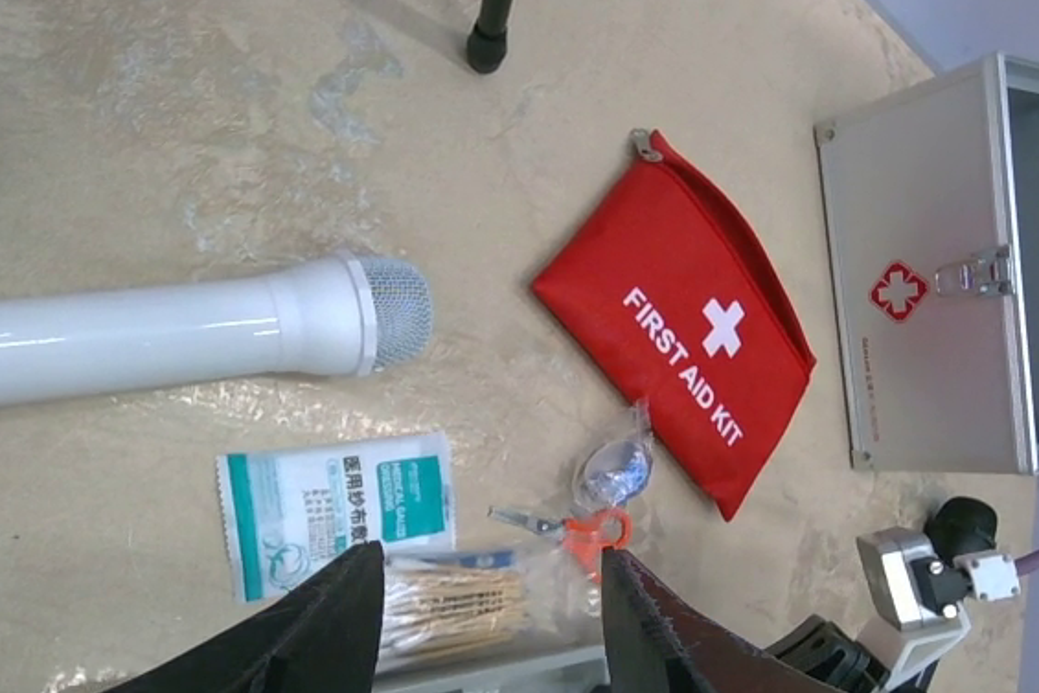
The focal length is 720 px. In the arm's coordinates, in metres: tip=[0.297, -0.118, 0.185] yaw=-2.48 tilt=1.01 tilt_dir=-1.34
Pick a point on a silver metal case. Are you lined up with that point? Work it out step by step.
Silver metal case: pixel (959, 271)
Spot straight below the gripper: (268, 514)
Gap right in the picture: about 0.386 m
Gap up in the picture: about 0.143 m
Picture right, in the arm's axes = (cos(yaw), sin(yaw)) = (cos(-2.48), sin(-2.48)) = (-0.789, -0.614)
Picture up, in the arm's axes = (-sin(yaw), cos(yaw)) = (0.614, -0.789)
Move = gap right * picture right + gap up * picture up = 0.386 * (-0.789, -0.614) + 0.143 * (0.614, -0.789) = (-0.217, -0.350) m
New position = tip + move = (0.297, -0.118) + (-0.217, -0.350) = (0.080, -0.468) m
Distance to move = sqrt((-0.217)^2 + (-0.350)^2) = 0.412 m
Lined up (within 0.02 m)? 0.412 >= 0.02, so no
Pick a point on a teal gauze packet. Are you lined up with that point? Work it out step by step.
Teal gauze packet: pixel (337, 508)
Spot straight below the gripper: (268, 514)
Gap right in the picture: about 0.028 m
Gap up in the picture: about 0.002 m
Picture right, in the arm's axes = (cos(yaw), sin(yaw)) = (cos(-2.48), sin(-2.48)) = (-0.789, -0.614)
Picture up, in the arm's axes = (-sin(yaw), cos(yaw)) = (0.614, -0.789)
Move = gap right * picture right + gap up * picture up = 0.028 * (-0.789, -0.614) + 0.002 * (0.614, -0.789) = (-0.021, -0.019) m
New position = tip + move = (0.297, -0.118) + (-0.021, -0.019) = (0.276, -0.137) m
Distance to move = sqrt((-0.021)^2 + (-0.019)^2) = 0.028 m
Lined up (within 0.02 m)? 0.028 >= 0.02, so no
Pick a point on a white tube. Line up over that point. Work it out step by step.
White tube: pixel (170, 335)
Spot straight below the gripper: (268, 514)
Gap right in the picture: about -0.042 m
Gap up in the picture: about 0.063 m
Picture right, in the arm's axes = (cos(yaw), sin(yaw)) = (cos(-2.48), sin(-2.48)) = (-0.789, -0.614)
Picture up, in the arm's axes = (-sin(yaw), cos(yaw)) = (0.614, -0.789)
Move = gap right * picture right + gap up * picture up = -0.042 * (-0.789, -0.614) + 0.063 * (0.614, -0.789) = (0.072, -0.024) m
New position = tip + move = (0.297, -0.118) + (0.072, -0.024) = (0.369, -0.142) m
Distance to move = sqrt(0.072^2 + (-0.024)^2) = 0.076 m
Lined up already (within 0.02 m)? 0.076 >= 0.02, so no
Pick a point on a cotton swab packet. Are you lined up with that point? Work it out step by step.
Cotton swab packet: pixel (455, 609)
Spot straight below the gripper: (268, 514)
Gap right in the picture: about 0.088 m
Gap up in the picture: about -0.047 m
Picture right, in the arm's axes = (cos(yaw), sin(yaw)) = (cos(-2.48), sin(-2.48)) = (-0.789, -0.614)
Picture up, in the arm's axes = (-sin(yaw), cos(yaw)) = (0.614, -0.789)
Move = gap right * picture right + gap up * picture up = 0.088 * (-0.789, -0.614) + (-0.047) * (0.614, -0.789) = (-0.098, -0.017) m
New position = tip + move = (0.297, -0.118) + (-0.098, -0.017) = (0.199, -0.135) m
Distance to move = sqrt((-0.098)^2 + (-0.017)^2) = 0.099 m
Lined up (within 0.02 m)? 0.099 >= 0.02, so no
